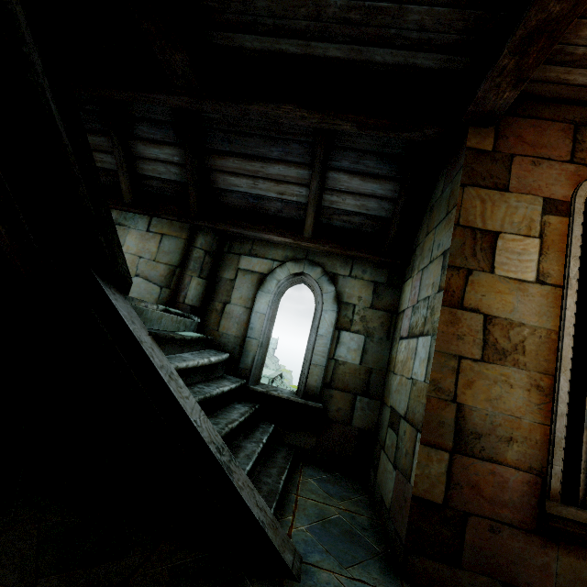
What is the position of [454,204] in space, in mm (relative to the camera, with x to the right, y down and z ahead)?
(1659, -912, 3025)

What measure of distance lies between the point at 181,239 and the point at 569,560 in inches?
222

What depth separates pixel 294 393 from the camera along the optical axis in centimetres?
477

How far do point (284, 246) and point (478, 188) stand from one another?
9.25 feet

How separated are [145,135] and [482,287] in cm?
490

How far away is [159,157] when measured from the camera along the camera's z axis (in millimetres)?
4539

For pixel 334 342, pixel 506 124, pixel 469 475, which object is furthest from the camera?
pixel 334 342

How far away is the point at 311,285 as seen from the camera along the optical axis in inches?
191

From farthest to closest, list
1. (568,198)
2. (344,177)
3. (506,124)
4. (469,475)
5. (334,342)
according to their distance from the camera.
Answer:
(334,342) → (344,177) → (506,124) → (568,198) → (469,475)

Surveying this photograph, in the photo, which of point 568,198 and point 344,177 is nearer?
point 568,198

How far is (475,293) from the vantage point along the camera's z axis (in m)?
2.78

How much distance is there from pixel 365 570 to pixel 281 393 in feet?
7.69

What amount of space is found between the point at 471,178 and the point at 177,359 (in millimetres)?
3601

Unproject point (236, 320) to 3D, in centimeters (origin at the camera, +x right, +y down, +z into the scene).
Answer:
(-93, 44, 477)

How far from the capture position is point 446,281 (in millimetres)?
2826

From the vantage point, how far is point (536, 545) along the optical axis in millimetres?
2377

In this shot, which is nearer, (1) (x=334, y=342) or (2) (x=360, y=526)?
(2) (x=360, y=526)

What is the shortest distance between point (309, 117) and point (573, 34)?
2.39m

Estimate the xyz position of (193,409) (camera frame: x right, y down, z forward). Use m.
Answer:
(-0.87, 1.00, 2.54)

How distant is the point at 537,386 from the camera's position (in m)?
2.59

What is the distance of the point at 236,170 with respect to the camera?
14.4 ft

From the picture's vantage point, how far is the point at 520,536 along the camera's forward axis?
240 centimetres

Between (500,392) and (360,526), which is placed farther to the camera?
(360,526)
